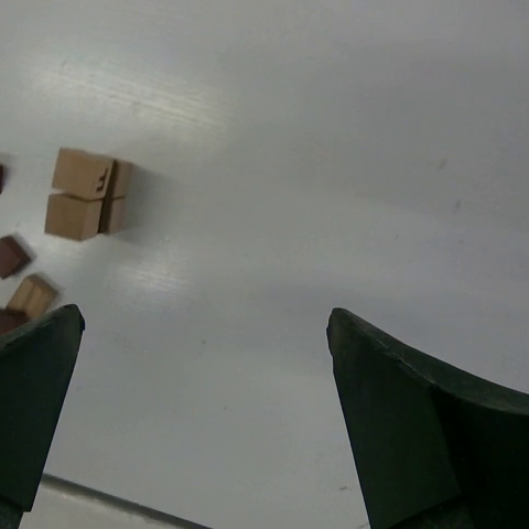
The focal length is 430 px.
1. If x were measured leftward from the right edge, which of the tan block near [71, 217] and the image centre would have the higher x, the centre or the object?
the object
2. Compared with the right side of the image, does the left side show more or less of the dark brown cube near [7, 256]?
more
